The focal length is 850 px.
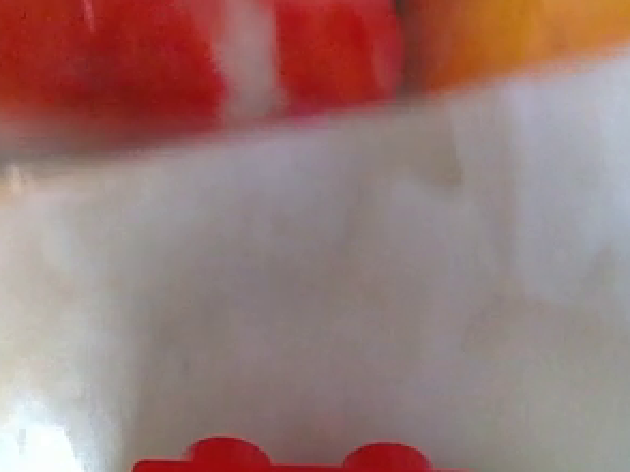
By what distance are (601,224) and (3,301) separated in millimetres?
70

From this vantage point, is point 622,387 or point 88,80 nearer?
point 88,80

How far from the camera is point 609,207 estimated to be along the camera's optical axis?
0.093m

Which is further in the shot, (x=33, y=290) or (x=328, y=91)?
(x=33, y=290)

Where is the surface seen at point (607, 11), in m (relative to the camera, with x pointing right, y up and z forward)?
(0.021, 0.016, 0.062)

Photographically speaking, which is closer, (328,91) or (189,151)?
(328,91)

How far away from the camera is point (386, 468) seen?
79 mm

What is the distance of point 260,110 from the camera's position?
5.9 cm

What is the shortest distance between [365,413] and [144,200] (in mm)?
35

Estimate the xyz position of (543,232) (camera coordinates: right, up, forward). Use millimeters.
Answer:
(25, 0, 94)

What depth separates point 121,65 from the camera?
0.054 m

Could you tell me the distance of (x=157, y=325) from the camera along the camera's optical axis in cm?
9.9

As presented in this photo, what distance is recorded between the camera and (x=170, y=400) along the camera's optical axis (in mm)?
99

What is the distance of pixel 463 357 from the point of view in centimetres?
9.5

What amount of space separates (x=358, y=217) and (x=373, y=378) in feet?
0.060

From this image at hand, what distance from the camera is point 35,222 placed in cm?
9.9

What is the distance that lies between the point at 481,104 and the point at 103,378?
0.054 meters

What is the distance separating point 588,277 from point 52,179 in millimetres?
62

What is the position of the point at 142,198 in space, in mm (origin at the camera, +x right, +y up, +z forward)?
(-20, 4, 98)

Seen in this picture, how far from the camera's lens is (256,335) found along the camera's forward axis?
98 mm

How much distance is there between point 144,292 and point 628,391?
2.19 inches
